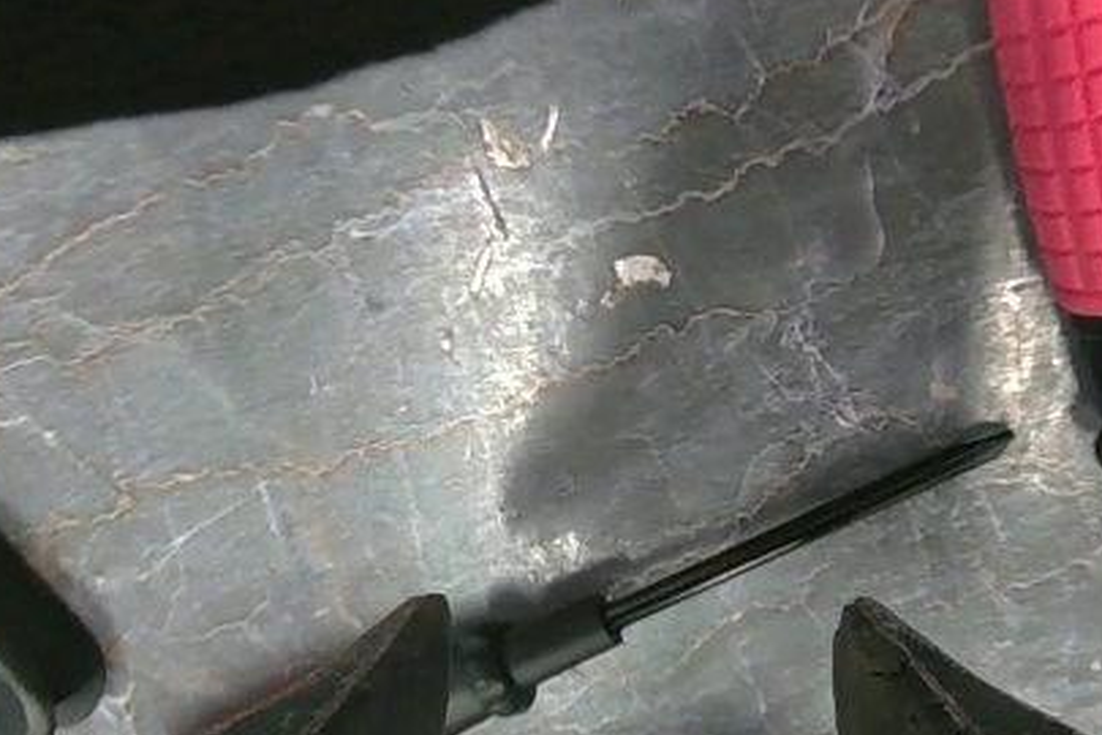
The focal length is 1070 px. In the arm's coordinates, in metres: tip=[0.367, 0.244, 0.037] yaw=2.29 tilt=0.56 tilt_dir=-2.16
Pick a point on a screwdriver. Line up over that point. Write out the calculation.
Screwdriver: at (504, 660)
Where the gripper would land: (658, 570)
Gap right in the image ~ -0.023 m
Gap up in the image ~ -0.013 m
Image right, in the arm's axes = (cos(yaw), sin(yaw)) = (cos(2.29), sin(2.29)) = (-0.659, 0.752)
Image up, in the arm's axes = (-sin(yaw), cos(yaw)) = (-0.752, -0.659)
Move = gap right * image right + gap up * image up = -0.023 * (-0.659, 0.752) + (-0.013) * (-0.752, -0.659) = (0.025, -0.009) m
Goal = tip + move = (0.367, 0.244) + (0.025, -0.009) = (0.392, 0.235) m
Distance to move = sqrt(0.025**2 + (-0.009)**2) = 0.027 m
Lined up before the move (within 0.02 m)? 0.027 >= 0.02, so no
